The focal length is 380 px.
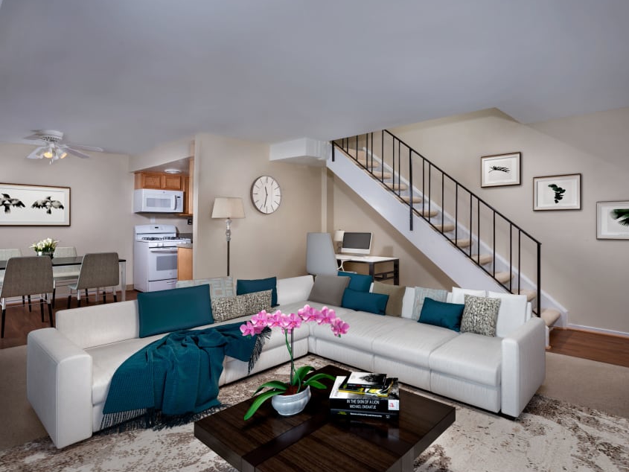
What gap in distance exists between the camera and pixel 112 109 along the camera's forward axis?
13.7 feet

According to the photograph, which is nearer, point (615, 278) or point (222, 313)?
point (222, 313)

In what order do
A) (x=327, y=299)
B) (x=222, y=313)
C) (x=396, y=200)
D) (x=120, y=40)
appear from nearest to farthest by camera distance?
1. (x=120, y=40)
2. (x=222, y=313)
3. (x=327, y=299)
4. (x=396, y=200)

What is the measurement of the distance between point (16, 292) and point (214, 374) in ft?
10.4

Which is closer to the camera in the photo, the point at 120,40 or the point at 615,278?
the point at 120,40

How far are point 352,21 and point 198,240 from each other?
361cm

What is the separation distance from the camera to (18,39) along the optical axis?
2.54 meters

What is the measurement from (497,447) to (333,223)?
5.25m

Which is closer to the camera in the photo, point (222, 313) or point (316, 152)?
point (222, 313)

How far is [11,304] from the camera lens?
5869mm

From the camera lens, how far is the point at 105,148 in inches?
252

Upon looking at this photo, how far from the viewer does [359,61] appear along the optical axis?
3.01 m

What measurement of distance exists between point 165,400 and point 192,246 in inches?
155

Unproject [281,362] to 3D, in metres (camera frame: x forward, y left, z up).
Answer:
(3.38, 0.29, -1.12)

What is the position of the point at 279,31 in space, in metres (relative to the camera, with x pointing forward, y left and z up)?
(2.51, 0.23, 1.33)

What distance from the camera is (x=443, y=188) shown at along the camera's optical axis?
5646 millimetres

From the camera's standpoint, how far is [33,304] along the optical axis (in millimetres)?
5871

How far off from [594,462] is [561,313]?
3176 mm

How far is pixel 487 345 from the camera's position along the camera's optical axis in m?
2.87

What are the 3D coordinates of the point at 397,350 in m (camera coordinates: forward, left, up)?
(2.98, -0.64, -0.88)

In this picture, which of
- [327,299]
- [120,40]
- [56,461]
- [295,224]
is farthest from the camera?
[295,224]

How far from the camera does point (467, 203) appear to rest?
5.72 m

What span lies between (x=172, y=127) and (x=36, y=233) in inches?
127
